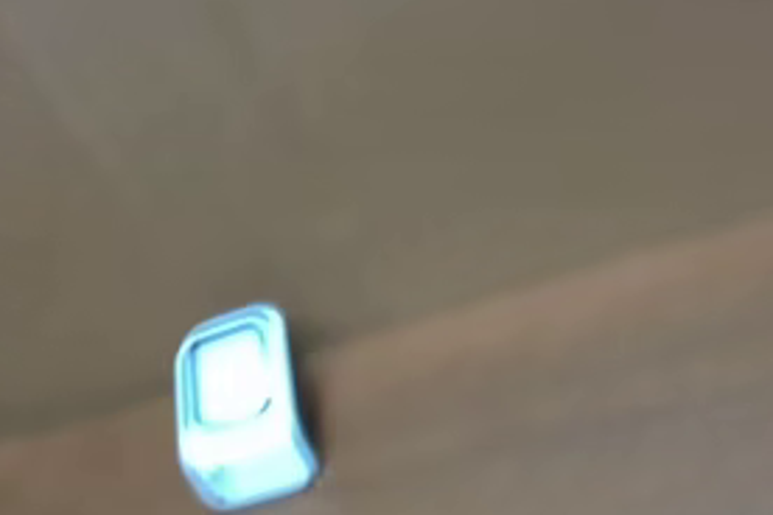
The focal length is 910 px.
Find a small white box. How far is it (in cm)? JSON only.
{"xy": [242, 432], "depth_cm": 65.9}
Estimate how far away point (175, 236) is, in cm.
72.3
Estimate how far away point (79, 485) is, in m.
0.794
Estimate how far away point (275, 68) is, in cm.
62.4
